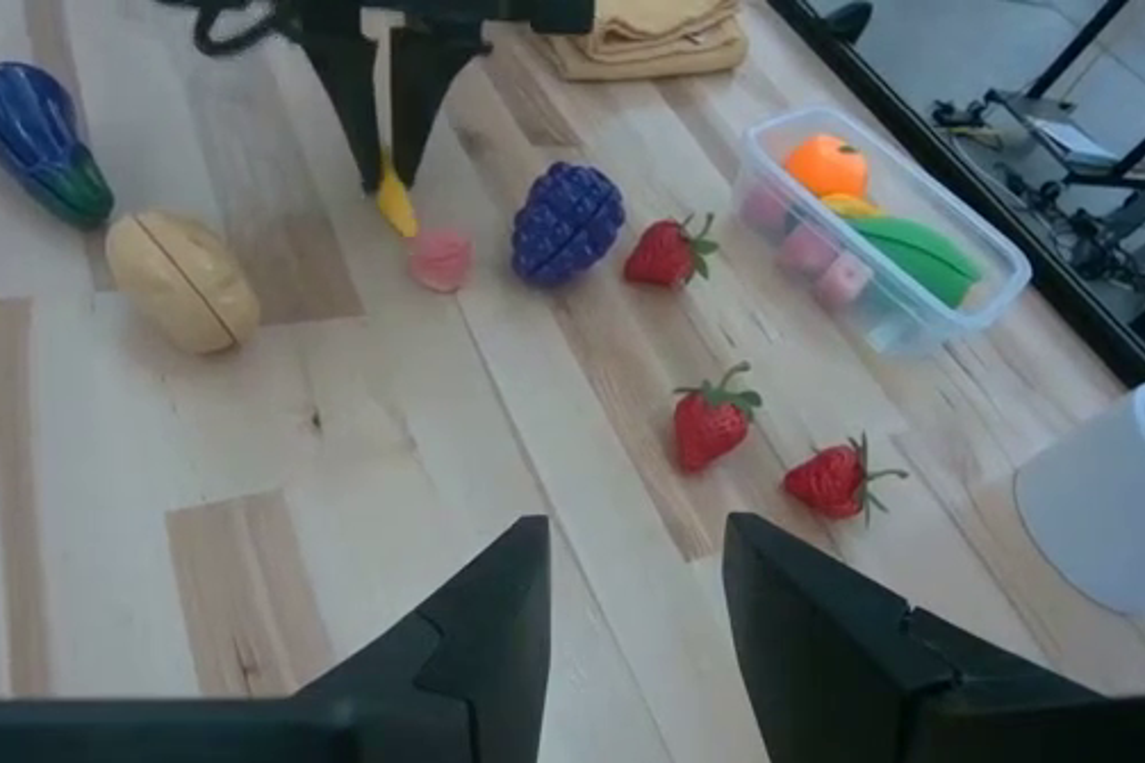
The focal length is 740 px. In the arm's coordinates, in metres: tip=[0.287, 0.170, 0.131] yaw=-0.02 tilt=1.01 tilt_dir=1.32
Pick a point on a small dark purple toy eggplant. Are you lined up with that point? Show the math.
Small dark purple toy eggplant: at (23, 112)
Going straight down, the gripper lands at: (431, 745)
Gap right in the picture ~ -0.185 m
Gap up in the picture ~ 0.211 m
Picture right, in the arm's axes = (cos(yaw), sin(yaw)) = (cos(-0.02), sin(-0.02)) = (1.000, -0.020)
Picture up, in the arm's axes = (-sin(yaw), cos(yaw)) = (0.020, 1.000)
Move = gap right * picture right + gap up * picture up = -0.185 * (1.000, -0.020) + 0.211 * (0.020, 1.000) = (-0.181, 0.215) m
New position = tip + move = (0.287, 0.170) + (-0.181, 0.215) = (0.106, 0.385) m
Length of the move = sqrt((-0.181)**2 + 0.215**2) = 0.281 m
Lined up (within 0.02 m)? 0.281 >= 0.02, so no
